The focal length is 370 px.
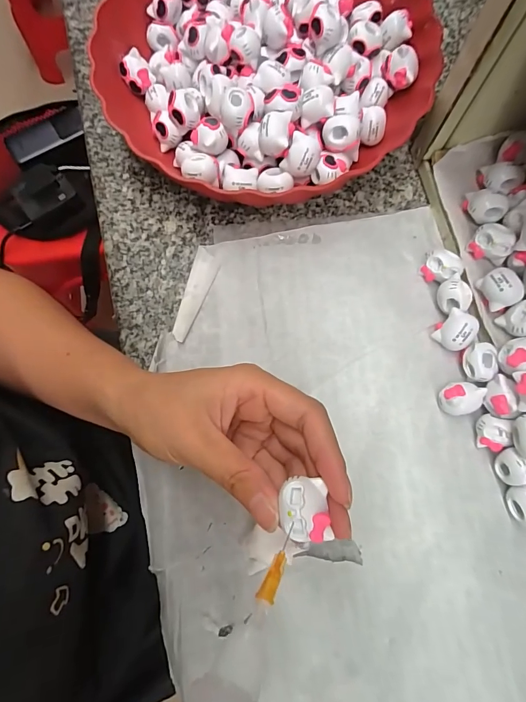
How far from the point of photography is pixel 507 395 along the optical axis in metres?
0.22

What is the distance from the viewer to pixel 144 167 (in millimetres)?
292

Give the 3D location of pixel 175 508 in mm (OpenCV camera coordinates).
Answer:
(-56, 101, 234)

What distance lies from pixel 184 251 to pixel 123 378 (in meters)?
0.12

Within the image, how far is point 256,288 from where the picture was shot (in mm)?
265

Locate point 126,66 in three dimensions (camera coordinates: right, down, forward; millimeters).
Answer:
(-103, -215, 277)

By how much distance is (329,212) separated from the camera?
0.917 ft

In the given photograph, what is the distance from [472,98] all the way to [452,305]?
124 mm

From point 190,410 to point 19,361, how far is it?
0.14 m

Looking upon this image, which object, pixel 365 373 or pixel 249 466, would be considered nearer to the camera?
pixel 249 466

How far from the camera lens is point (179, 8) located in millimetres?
294

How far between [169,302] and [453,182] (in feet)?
0.72

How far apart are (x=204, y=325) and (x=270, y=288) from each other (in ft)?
0.18

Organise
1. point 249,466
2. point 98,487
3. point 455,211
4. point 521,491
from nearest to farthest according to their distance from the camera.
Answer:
point 249,466 < point 521,491 < point 455,211 < point 98,487

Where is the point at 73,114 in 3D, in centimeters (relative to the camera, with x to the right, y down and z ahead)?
(-29.0, -36.1, 56.0)

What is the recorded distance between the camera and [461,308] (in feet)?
0.79

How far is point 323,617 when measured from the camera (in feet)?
0.71

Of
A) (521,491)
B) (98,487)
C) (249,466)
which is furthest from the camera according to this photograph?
(98,487)

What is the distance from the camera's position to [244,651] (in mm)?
111

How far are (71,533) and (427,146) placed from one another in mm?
341

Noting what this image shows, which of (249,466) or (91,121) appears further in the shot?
(91,121)

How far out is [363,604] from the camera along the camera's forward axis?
218mm

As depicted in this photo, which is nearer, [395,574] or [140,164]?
[395,574]
